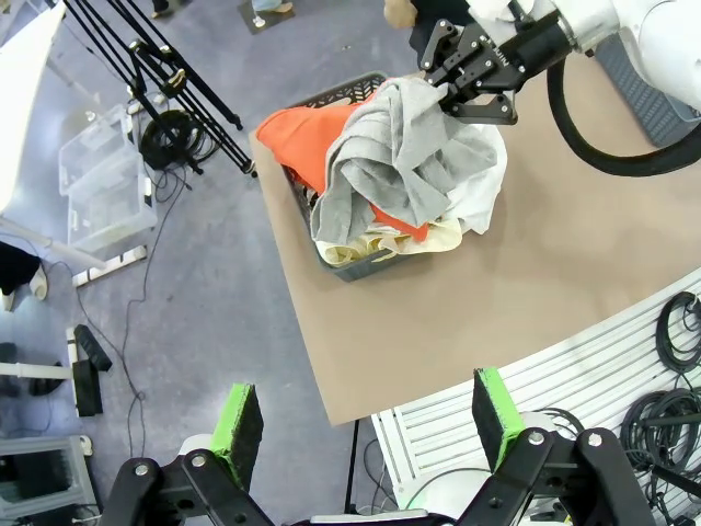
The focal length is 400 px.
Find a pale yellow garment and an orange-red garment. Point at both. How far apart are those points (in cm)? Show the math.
Pale yellow garment: pixel (444, 238), depth: about 52.5 cm
Orange-red garment: pixel (298, 134), depth: about 54.5 cm
Offset in the image plane: about 25.1 cm
Depth offset = 54.5 - 52.5 = 2.0 cm
Distance = sqrt(offset in the image plane^2 + depth offset^2) = sqrt(25.1^2 + 2.0^2) = 25.2 cm
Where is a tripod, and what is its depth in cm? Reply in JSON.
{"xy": [142, 60], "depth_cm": 105.0}
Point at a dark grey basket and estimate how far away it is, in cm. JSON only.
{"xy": [665, 117], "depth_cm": 57.1}
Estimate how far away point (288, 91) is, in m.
1.857
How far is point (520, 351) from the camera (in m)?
0.605
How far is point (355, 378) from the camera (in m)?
0.636
